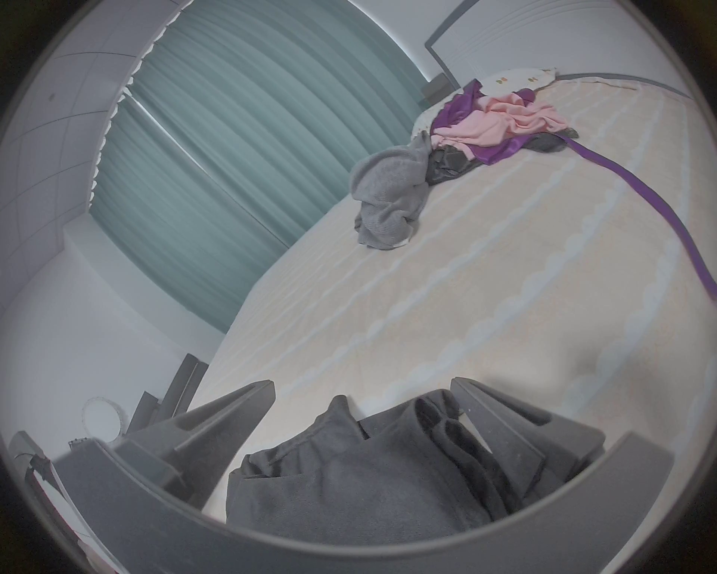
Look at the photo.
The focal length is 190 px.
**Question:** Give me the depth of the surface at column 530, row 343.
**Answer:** 0.096 m.

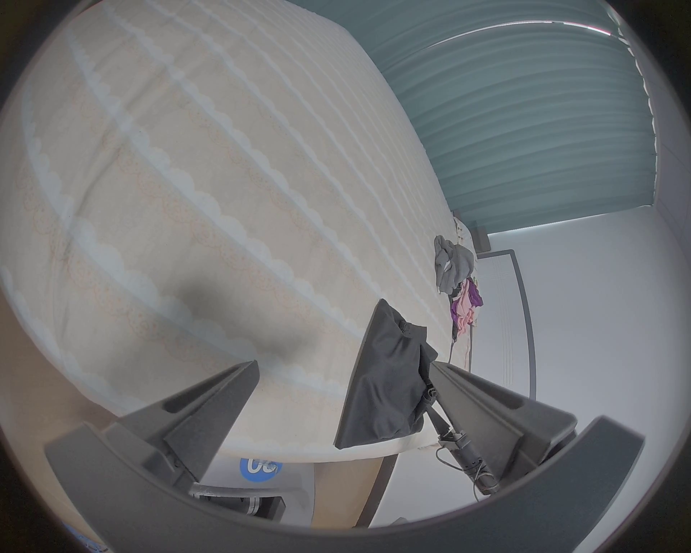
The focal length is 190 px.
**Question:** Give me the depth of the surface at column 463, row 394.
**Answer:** 0.061 m.

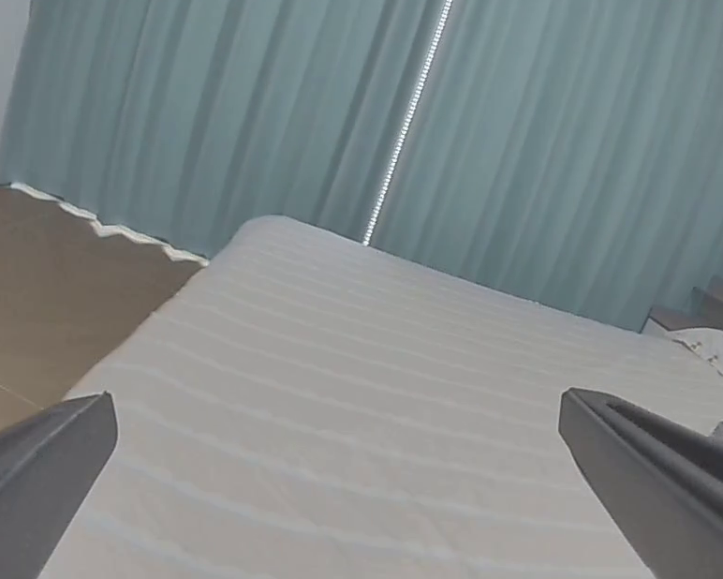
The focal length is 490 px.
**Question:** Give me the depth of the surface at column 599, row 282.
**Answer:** 1.969 m.

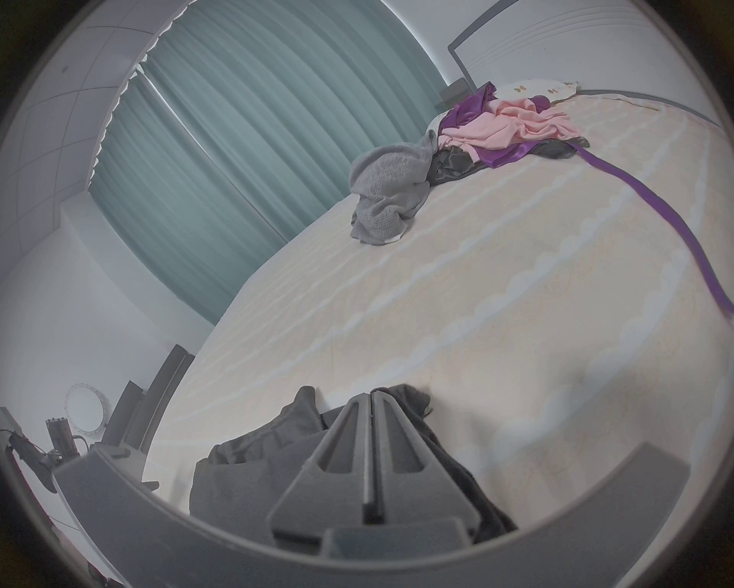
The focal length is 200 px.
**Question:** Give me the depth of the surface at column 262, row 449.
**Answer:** 0.135 m.

